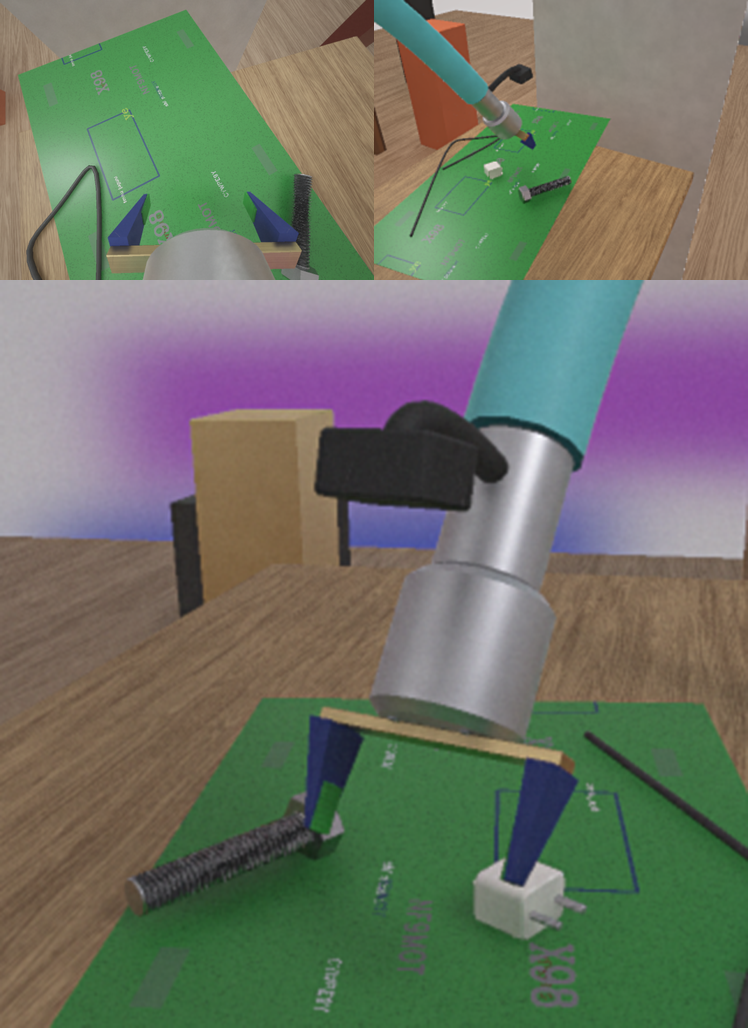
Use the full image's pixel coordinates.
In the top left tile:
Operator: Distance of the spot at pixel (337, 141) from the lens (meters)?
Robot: 0.216 m
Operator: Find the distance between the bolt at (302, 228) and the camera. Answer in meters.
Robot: 0.166 m
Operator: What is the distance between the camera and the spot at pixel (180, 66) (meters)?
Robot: 0.251 m
